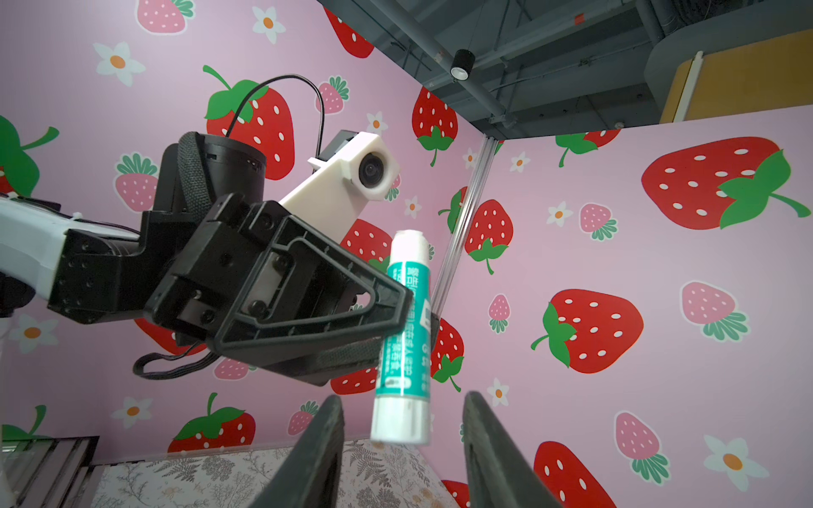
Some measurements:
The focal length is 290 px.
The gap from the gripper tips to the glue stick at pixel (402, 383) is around 0.01 meters.
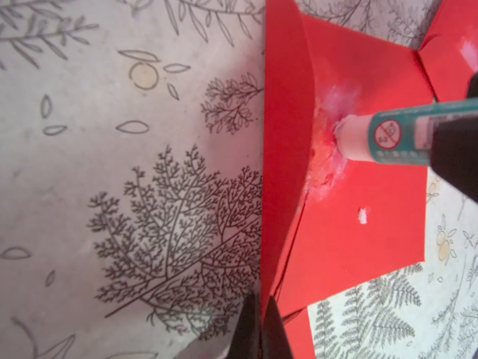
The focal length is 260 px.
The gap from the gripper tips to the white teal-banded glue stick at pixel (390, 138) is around 0.07 meters.
